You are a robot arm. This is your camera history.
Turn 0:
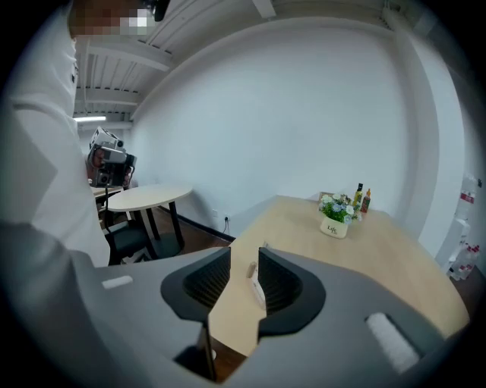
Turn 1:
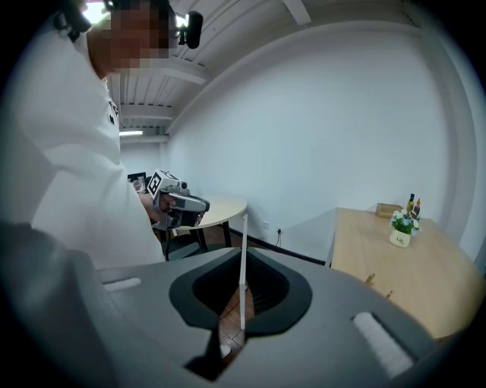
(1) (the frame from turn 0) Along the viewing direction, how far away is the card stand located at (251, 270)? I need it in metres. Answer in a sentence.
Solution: It's 0.27 meters away.
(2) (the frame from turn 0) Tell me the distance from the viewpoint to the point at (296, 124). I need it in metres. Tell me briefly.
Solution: 0.78 meters.
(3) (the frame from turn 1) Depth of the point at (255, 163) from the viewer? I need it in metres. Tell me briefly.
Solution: Looks like 1.36 meters.
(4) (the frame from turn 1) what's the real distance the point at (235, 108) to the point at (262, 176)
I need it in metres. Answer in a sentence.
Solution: I get 1.00 meters.
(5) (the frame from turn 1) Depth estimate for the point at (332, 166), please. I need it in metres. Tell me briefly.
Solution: Approximately 0.83 meters.
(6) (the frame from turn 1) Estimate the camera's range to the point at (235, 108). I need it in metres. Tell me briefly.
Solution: About 1.35 meters from the camera.
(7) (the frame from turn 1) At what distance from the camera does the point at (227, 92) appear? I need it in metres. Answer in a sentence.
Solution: The depth is 1.36 meters.
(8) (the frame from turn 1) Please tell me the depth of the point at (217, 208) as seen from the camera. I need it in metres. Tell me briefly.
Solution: 1.11 meters.
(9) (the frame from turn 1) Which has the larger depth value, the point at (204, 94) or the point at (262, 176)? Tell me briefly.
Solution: the point at (204, 94)
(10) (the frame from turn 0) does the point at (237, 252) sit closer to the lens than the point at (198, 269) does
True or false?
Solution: False.
